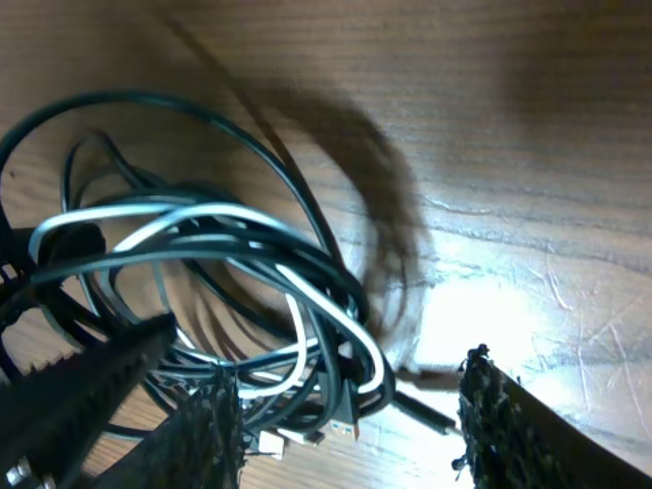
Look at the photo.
From where this photo was taken, how far away is the spot at pixel (72, 246)?
1: 7.1 in 2: 21.6 in 3: 12.4 in 4: 37.7 in
Answer: 1
Which one is closer to the lens, the spot at pixel (23, 163) or the spot at pixel (154, 332), in this image?
1: the spot at pixel (23, 163) 2: the spot at pixel (154, 332)
Answer: 2
how much further back is the spot at pixel (98, 83) compared to the spot at pixel (414, 341)
1: 1.2 in 2: 0.7 in 3: 2.1 in 4: 0.4 in
Answer: 1
does the camera sit more than 20 in from the spot at pixel (385, 309)
1: No 2: Yes
Answer: 1
